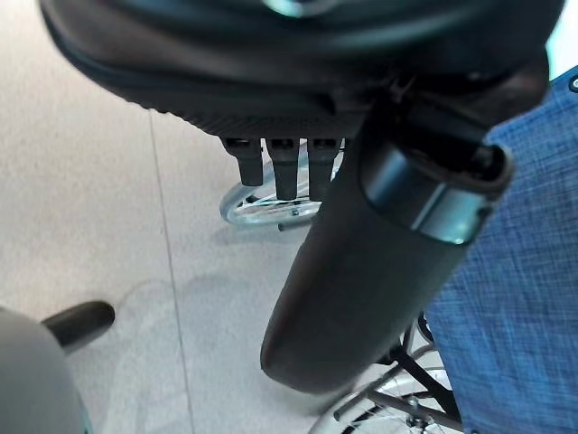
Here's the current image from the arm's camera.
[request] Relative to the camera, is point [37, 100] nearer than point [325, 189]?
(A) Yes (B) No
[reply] B
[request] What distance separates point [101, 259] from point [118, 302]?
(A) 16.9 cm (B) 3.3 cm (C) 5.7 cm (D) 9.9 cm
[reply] D
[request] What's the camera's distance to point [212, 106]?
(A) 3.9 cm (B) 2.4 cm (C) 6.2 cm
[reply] C
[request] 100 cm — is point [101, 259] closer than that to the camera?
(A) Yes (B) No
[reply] A
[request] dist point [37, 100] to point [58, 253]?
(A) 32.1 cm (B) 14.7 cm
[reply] A
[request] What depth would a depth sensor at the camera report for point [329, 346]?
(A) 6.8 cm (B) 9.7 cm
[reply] A
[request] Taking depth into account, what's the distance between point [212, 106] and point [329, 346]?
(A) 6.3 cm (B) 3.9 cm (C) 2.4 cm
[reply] A
